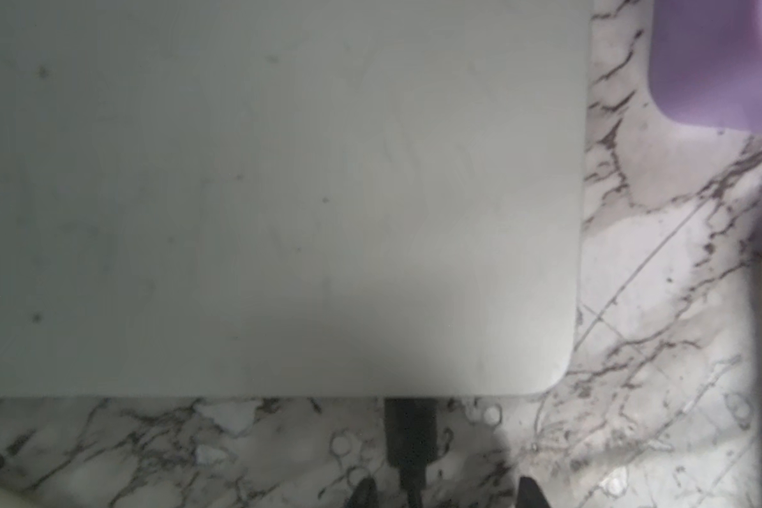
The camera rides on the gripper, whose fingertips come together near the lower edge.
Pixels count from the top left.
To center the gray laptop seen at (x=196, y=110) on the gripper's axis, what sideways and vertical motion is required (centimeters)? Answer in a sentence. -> To line the gripper up with the gray laptop seen at (x=196, y=110) in its own frame, it should move 4.3 cm left and 7.5 cm up.
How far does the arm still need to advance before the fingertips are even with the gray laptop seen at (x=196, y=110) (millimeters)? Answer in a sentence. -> In the pointing direction, the distance still to close between the jaws and the gray laptop seen at (x=196, y=110) is 17 mm.
